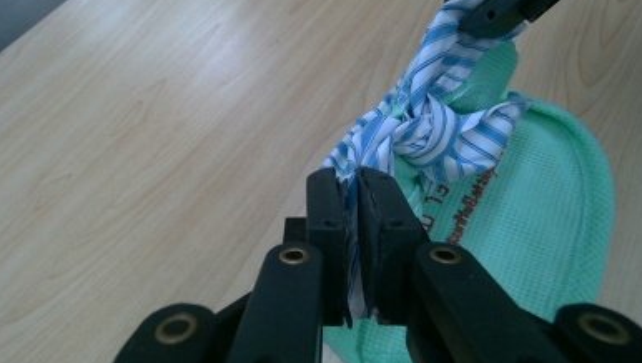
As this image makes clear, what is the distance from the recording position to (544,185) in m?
0.198

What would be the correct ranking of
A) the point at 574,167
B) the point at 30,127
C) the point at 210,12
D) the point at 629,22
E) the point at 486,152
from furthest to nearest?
1. the point at 210,12
2. the point at 30,127
3. the point at 629,22
4. the point at 574,167
5. the point at 486,152

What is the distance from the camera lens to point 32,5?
1.354 m

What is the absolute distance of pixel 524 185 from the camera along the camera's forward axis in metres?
0.200

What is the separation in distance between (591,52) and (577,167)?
0.095m

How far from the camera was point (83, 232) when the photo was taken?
8.92 inches

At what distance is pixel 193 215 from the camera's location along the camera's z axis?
222 mm

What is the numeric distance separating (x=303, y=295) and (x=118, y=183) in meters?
0.226

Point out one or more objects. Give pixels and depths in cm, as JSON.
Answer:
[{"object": "blue-and-white striped cloth strip", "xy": [446, 135], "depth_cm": 13.4}]

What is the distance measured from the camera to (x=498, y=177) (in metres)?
0.204

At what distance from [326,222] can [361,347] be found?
118mm

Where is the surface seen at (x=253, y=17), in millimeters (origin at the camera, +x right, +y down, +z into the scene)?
(-58, -141, 307)

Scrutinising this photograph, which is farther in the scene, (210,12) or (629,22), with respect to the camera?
(210,12)

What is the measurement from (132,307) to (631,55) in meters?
0.342

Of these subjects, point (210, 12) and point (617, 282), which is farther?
point (210, 12)

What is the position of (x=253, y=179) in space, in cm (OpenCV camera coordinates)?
(-4.3, -0.2, 22.9)

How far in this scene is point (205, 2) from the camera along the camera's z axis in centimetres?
32.7

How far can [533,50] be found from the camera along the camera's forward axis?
24.9cm
